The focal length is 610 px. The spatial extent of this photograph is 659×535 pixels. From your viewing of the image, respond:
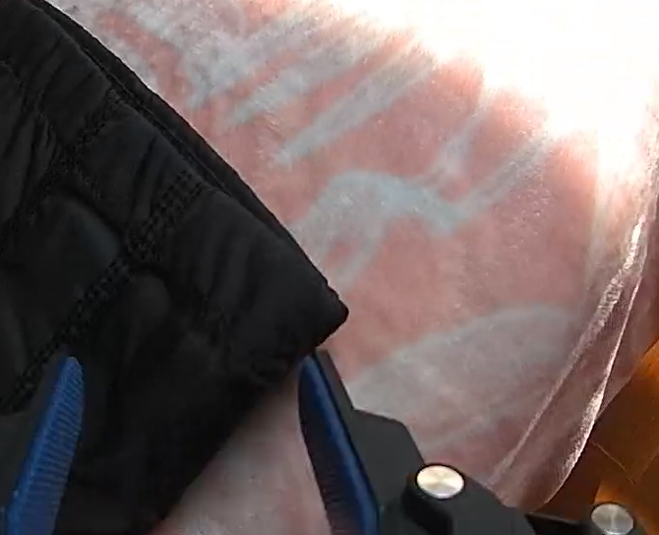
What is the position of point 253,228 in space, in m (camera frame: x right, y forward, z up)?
(-0.019, 0.151, 0.010)

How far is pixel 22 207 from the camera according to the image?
0.567ft

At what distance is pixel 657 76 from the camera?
0.539 ft

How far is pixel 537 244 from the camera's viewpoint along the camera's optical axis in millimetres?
149

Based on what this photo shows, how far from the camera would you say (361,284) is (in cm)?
15.3

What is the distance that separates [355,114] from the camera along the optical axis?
0.164m

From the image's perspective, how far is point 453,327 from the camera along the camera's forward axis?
14.8 centimetres

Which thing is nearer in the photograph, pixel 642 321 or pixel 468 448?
pixel 468 448

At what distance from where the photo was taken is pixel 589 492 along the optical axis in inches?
21.72

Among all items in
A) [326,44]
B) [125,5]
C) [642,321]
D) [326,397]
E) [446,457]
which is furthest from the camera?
[642,321]

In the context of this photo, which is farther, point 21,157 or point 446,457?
point 21,157

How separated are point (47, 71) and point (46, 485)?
0.515 ft

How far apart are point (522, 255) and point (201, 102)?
0.105 metres

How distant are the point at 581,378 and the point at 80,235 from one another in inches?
7.26

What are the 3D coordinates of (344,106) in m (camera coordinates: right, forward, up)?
(0.005, 0.165, 0.045)

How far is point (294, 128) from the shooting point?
168 mm

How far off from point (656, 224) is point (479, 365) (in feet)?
0.372

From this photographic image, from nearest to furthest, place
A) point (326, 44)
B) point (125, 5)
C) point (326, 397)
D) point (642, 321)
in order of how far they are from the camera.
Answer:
point (326, 397) → point (326, 44) → point (125, 5) → point (642, 321)

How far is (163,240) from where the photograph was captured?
156 millimetres

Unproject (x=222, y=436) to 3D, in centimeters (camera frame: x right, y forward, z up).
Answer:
(-2.5, 14.6, -4.3)

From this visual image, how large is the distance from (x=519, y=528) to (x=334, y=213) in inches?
3.90

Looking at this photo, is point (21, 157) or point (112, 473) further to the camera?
point (21, 157)

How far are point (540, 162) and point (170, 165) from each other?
100mm
